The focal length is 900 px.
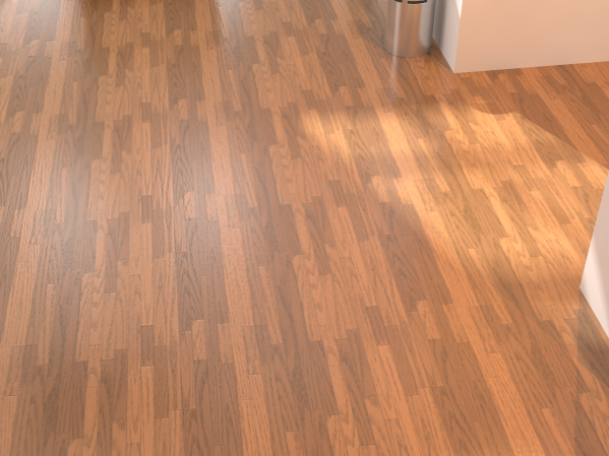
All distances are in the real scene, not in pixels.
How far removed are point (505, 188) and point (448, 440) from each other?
1.38 metres

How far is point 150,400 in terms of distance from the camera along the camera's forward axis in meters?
2.88

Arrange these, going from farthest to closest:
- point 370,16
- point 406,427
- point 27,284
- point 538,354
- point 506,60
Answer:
point 370,16 > point 506,60 > point 27,284 > point 538,354 > point 406,427

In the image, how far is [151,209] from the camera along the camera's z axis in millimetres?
3696

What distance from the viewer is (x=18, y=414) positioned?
9.25 feet

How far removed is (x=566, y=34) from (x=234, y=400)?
2736 millimetres

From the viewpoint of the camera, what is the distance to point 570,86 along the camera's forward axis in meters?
4.50

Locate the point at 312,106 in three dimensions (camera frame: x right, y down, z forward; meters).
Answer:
(0.04, -0.59, 4.37)

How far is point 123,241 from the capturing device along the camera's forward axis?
3530mm

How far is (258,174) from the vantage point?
390 cm

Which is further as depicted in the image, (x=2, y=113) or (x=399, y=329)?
(x=2, y=113)

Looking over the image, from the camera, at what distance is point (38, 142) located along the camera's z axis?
4.11 m

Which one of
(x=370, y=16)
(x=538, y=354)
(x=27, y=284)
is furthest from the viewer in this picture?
(x=370, y=16)

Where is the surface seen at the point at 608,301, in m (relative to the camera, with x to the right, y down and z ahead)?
(1.01, 0.24, 3.10)

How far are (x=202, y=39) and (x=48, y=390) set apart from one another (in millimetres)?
2607

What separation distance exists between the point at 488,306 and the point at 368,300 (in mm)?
420

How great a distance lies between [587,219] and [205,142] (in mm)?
1664

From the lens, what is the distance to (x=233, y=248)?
11.5 feet

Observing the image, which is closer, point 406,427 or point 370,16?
point 406,427

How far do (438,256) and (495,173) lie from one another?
25.1 inches

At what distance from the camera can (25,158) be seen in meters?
4.00

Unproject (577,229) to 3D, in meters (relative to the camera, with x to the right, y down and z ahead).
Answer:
(1.06, 0.00, 3.60)

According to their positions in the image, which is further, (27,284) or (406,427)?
(27,284)
